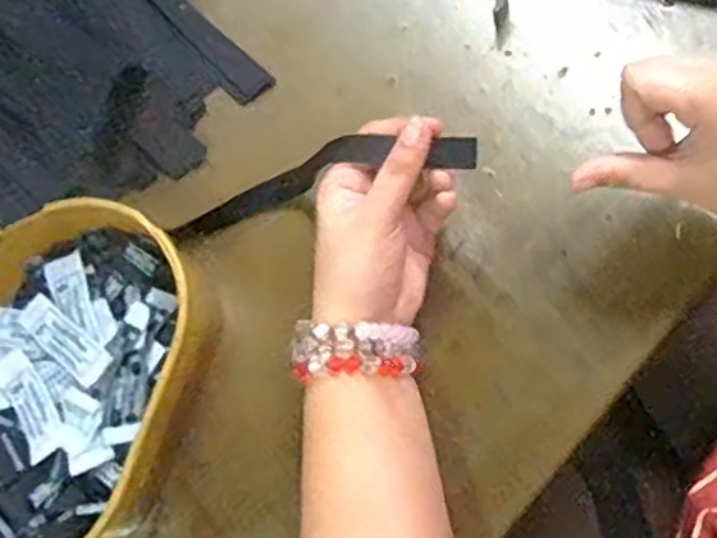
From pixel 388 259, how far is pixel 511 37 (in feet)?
0.600

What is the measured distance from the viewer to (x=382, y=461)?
35.6 cm

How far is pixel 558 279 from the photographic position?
0.410m

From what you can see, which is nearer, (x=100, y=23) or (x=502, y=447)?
(x=502, y=447)

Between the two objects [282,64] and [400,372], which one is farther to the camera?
[282,64]

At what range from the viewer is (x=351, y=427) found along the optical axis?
0.361m

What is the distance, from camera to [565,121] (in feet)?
1.409

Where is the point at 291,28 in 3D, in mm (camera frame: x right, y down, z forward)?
(-41, -163, 498)

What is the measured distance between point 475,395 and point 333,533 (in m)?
0.110

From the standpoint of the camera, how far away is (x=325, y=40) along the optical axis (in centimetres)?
49.3

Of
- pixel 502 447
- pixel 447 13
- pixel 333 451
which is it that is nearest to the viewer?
pixel 333 451

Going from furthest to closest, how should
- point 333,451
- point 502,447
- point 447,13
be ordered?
point 447,13
point 502,447
point 333,451

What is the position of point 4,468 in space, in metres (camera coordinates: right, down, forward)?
(-0.172, 0.098, 0.448)

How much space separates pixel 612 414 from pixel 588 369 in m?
0.131

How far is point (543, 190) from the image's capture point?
424 mm

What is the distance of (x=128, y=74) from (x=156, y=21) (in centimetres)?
4.0

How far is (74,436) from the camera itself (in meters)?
0.431

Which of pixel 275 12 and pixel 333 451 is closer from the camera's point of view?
pixel 333 451

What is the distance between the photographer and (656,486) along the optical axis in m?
0.489

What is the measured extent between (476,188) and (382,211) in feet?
0.291

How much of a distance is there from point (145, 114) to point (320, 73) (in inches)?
4.31

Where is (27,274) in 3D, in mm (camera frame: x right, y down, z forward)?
(-173, -1, 461)

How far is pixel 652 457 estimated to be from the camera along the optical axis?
497 millimetres
